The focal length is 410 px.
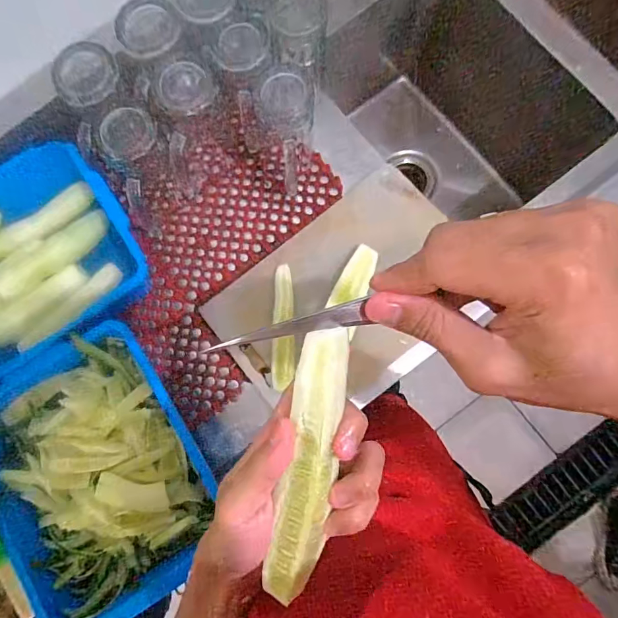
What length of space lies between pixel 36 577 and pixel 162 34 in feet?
2.12

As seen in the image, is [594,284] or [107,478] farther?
[107,478]

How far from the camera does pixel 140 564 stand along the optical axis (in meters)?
0.45

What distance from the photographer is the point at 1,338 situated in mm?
525

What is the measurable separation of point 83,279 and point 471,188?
0.82 metres

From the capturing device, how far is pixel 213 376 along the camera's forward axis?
0.58 meters

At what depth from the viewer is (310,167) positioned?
25.14 inches

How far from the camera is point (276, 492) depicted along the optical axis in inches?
9.25

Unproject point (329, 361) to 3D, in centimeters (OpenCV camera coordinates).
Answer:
(1.0, 2.8, 21.3)

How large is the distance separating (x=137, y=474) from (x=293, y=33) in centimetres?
57.1

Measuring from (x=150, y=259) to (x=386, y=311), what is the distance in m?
0.49

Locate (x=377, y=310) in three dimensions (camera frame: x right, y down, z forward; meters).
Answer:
(0.032, 0.002, 0.203)

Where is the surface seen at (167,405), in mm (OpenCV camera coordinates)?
(-168, 115, 467)

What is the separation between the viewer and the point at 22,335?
53.4cm

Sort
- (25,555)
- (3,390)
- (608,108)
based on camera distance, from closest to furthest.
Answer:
(25,555)
(3,390)
(608,108)

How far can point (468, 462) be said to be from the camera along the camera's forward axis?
115.2cm

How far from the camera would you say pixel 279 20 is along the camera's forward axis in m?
0.54

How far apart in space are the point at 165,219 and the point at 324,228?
0.24 meters

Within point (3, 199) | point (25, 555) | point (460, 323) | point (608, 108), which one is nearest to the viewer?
point (460, 323)

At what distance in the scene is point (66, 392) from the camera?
473 mm

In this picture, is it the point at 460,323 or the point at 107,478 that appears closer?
the point at 460,323

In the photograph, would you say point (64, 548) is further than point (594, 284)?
Yes

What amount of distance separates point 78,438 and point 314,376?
0.36m
